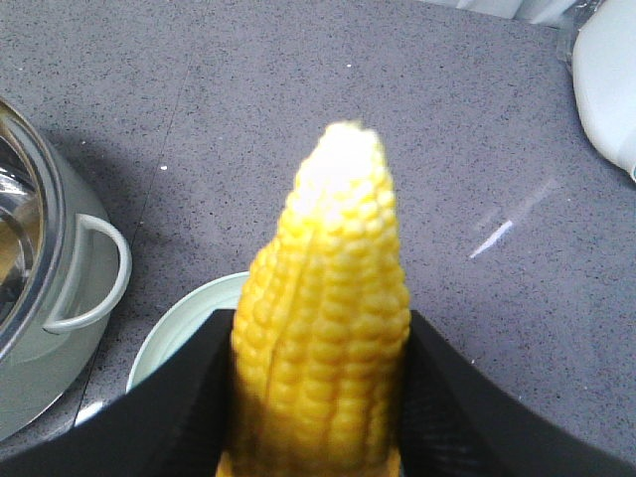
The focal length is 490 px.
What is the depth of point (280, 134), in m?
0.483
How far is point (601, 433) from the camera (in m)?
0.396
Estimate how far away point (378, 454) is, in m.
0.099
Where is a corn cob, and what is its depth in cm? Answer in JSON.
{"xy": [323, 317], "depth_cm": 9.1}
